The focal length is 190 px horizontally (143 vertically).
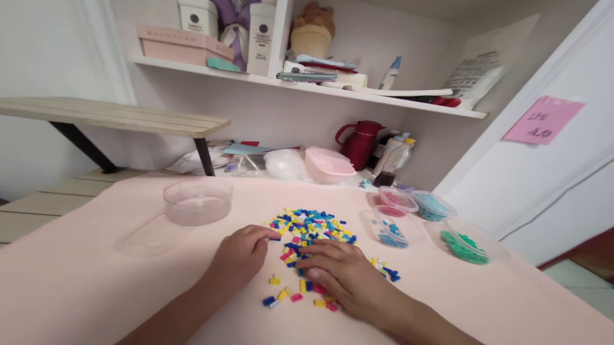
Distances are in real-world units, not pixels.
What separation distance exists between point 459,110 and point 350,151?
14.90 inches

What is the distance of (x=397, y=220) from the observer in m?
0.471

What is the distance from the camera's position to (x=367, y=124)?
738 mm

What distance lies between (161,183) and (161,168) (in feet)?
0.635

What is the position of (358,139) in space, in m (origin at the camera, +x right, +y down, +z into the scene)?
(0.210, -0.181, 0.774)

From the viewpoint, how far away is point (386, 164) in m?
0.738

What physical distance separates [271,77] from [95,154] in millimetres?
464

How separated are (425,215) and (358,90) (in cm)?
45.2

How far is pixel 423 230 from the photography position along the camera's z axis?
451 mm

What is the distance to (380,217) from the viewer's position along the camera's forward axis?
0.465 m

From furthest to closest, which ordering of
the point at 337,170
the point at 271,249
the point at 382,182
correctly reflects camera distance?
1. the point at 382,182
2. the point at 337,170
3. the point at 271,249

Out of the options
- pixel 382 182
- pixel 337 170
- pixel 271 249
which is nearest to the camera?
pixel 271 249

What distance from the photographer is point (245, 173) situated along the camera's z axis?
1.791 ft

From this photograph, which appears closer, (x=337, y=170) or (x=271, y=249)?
(x=271, y=249)

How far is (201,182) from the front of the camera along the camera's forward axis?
407mm

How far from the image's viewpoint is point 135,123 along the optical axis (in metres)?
0.267

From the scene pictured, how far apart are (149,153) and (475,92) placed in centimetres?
87.4

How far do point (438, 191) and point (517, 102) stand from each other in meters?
0.341

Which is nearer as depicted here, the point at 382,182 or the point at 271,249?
the point at 271,249

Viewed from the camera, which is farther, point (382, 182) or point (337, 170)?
point (382, 182)

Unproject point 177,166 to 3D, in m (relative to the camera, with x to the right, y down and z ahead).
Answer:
(-0.389, -0.025, 0.542)

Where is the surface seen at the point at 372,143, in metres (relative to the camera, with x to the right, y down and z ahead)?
(0.271, -0.164, 0.783)

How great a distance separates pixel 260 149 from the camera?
2.673 ft
